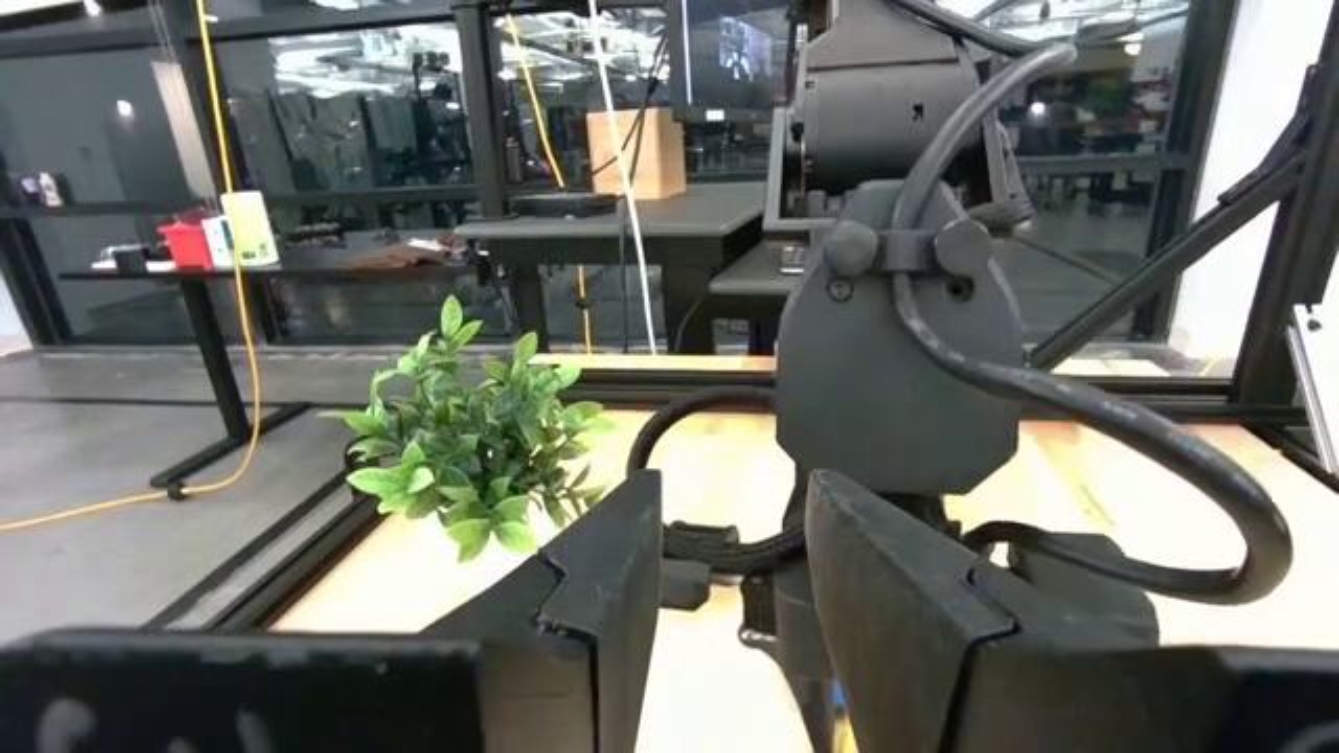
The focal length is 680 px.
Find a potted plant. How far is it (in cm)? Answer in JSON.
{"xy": [463, 448], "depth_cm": 39.3}
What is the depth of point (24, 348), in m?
4.186
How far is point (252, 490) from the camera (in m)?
2.460
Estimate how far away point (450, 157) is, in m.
3.473
